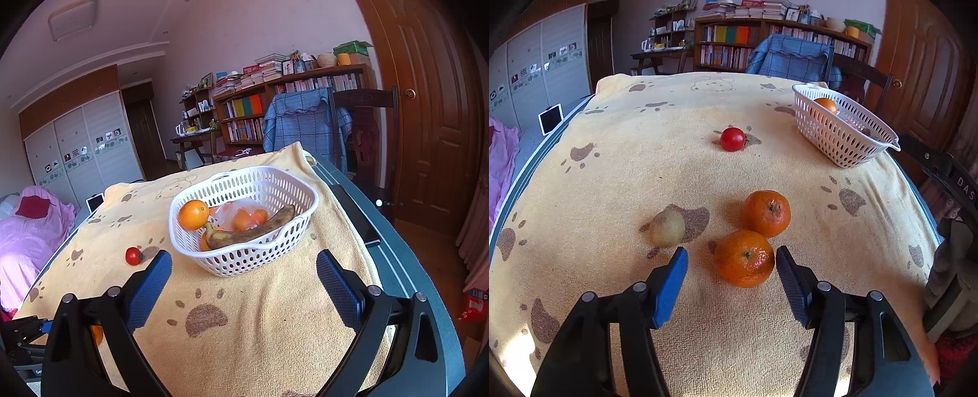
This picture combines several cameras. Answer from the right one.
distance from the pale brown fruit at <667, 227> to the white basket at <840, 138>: 8.3 in
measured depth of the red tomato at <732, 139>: 8.3 in
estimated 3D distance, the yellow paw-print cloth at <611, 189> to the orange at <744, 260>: 6.0 in
